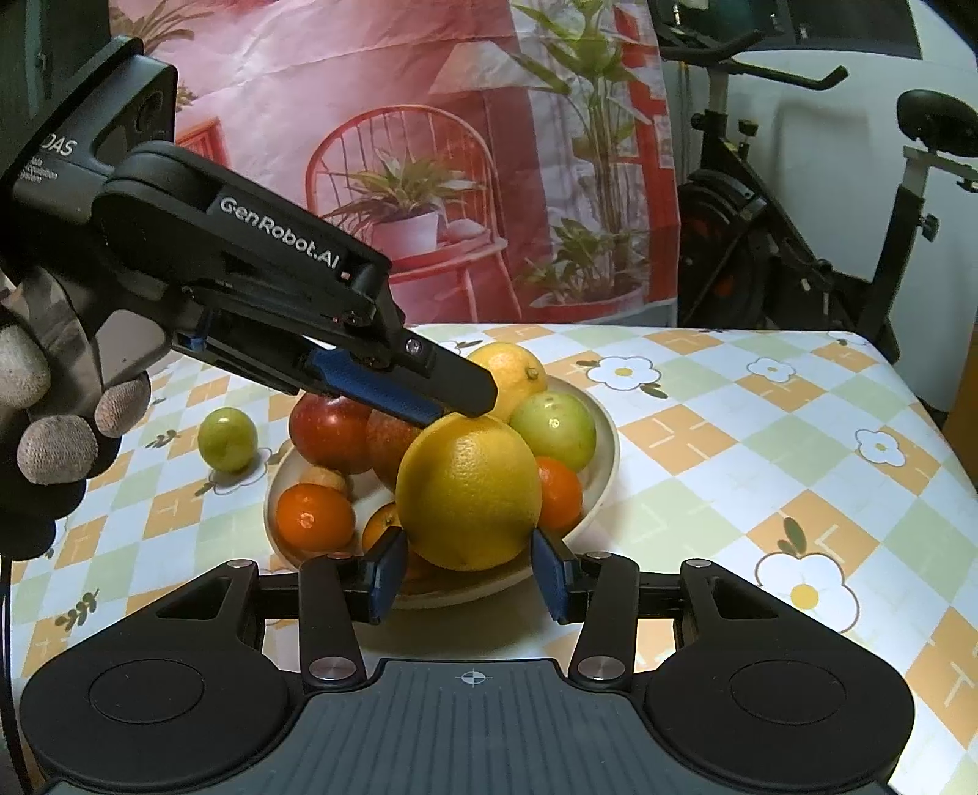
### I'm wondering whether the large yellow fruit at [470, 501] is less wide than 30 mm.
nope

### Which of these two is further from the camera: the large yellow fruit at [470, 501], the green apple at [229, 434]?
the green apple

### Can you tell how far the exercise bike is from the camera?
Depth: 956 mm.

